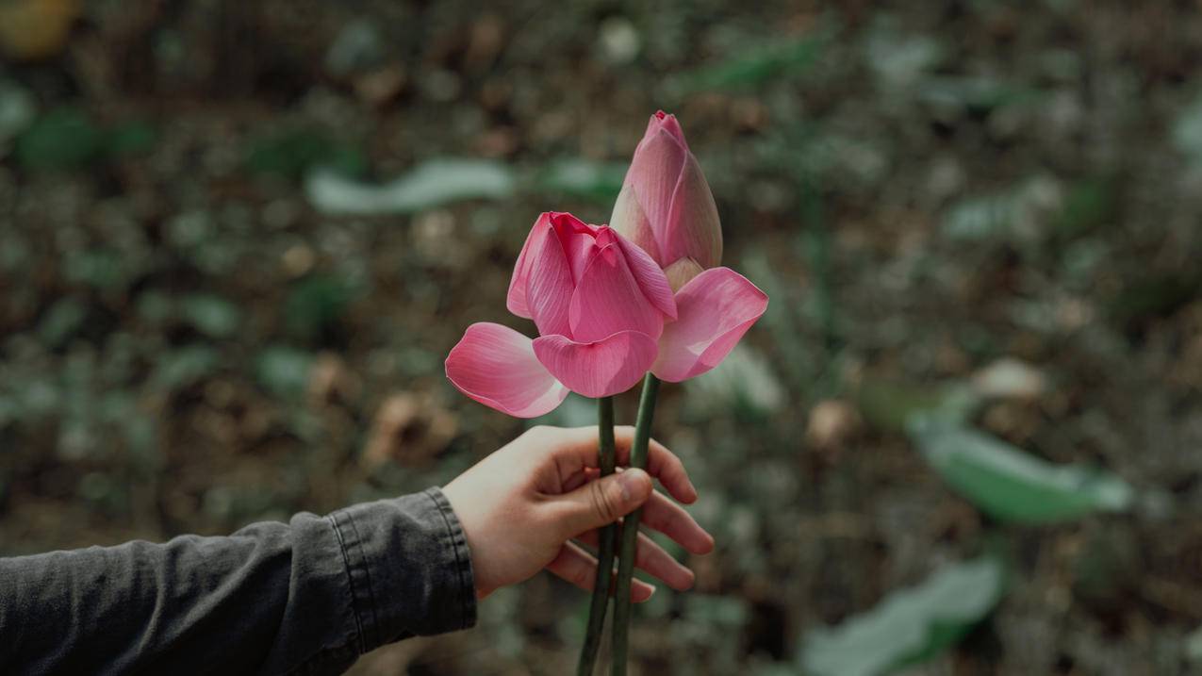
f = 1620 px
What's the end-to-end length of the pink lotus bud, in cm? A rough figure will do. Reply in plain English.
close to 11 centimeters
Could you tell me the width of the pink lotus bud, in cm? A rough figure will do. Reply in plain English.
Probably around 7 centimeters.
What does the open lotus bloom at pixel (598, 322) measure lengthwise, in cm? A rough figure will do. Reply in plain English.
I make the open lotus bloom at pixel (598, 322) about 20 centimeters.
What's the distance between the open lotus bloom at pixel (598, 322) and the pink lotus bud at pixel (669, 205), in cm? A rough figure will do. Reply in plain English.
Estimated: 10 centimeters.
